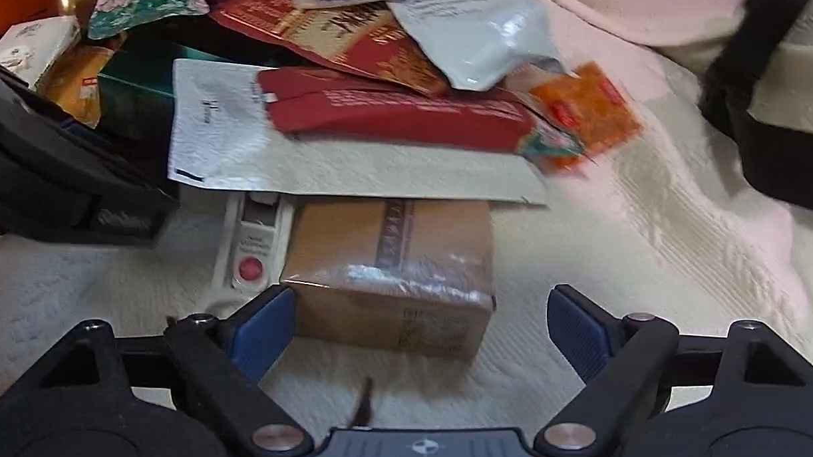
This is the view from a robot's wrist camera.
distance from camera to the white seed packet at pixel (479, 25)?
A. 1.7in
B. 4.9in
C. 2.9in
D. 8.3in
D
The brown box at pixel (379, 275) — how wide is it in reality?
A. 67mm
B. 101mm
A
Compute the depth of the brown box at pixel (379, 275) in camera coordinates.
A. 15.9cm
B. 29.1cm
A
